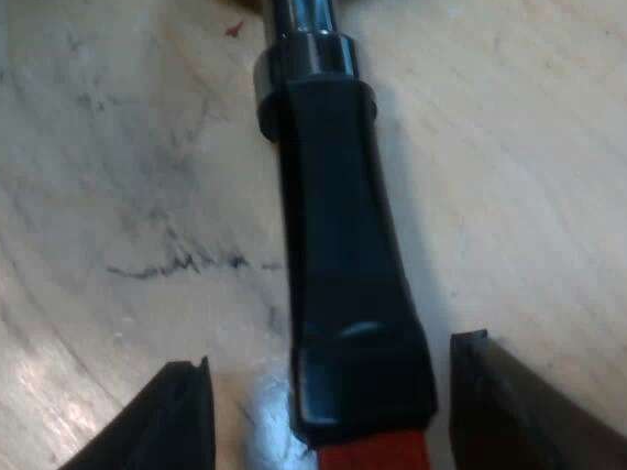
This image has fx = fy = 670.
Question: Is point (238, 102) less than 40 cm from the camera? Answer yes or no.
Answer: yes

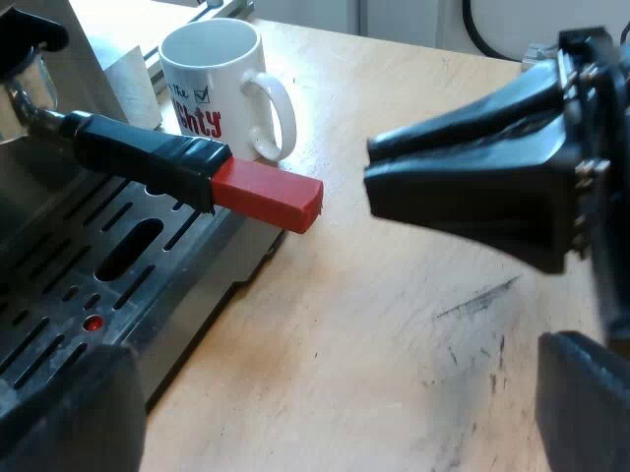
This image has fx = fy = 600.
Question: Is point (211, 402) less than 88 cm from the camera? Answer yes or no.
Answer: yes

